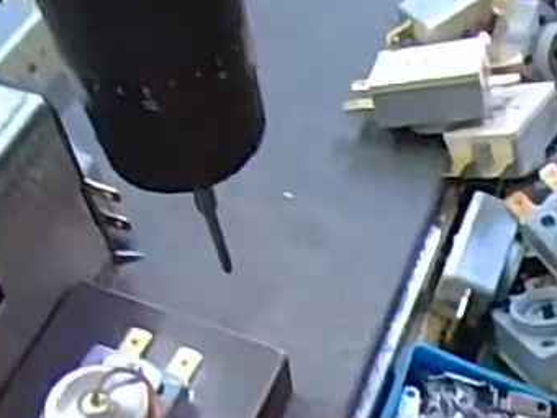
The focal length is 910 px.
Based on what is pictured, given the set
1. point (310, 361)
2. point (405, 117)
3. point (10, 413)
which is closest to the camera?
point (10, 413)

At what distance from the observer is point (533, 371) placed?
27.7cm

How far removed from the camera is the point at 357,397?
271 mm

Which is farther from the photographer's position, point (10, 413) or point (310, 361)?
point (310, 361)

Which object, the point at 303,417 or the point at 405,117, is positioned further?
the point at 405,117

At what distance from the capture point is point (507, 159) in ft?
0.967

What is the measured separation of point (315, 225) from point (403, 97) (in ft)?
0.169

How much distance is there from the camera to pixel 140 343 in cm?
25.0

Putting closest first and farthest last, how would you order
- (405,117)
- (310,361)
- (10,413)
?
(10,413)
(310,361)
(405,117)

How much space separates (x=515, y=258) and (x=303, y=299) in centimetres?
7.2

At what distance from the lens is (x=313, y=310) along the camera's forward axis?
281 millimetres

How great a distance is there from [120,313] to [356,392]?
0.072 m

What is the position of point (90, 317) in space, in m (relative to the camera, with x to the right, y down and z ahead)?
(-0.052, 0.030, 0.258)

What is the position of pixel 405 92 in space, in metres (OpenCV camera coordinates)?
(0.042, -0.038, 0.300)

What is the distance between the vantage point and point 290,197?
12.12 inches

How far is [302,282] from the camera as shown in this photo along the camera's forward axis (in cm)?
28.8

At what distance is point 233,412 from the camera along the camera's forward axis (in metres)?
0.237

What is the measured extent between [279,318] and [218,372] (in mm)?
40

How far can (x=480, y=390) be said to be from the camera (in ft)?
0.894

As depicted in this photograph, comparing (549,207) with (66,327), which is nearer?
(66,327)

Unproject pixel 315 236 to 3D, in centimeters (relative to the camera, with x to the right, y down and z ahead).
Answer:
(1.2, 0.9, 29.9)

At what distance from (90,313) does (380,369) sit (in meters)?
0.088

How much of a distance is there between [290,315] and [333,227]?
0.037 meters
